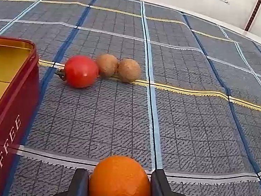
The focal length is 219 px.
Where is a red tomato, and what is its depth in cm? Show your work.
Pixel: (81, 72)
Endpoints: (64, 72), (99, 72)
Size in the image = 99 - 64 = 35 px
True size ≈ 3.2 cm
Distance from the camera = focal length × true size / size in the image = 219 × 3.2 / 35 = 20.0 cm
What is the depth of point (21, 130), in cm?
14.6
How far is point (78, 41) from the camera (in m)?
0.269
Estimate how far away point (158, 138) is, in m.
0.182
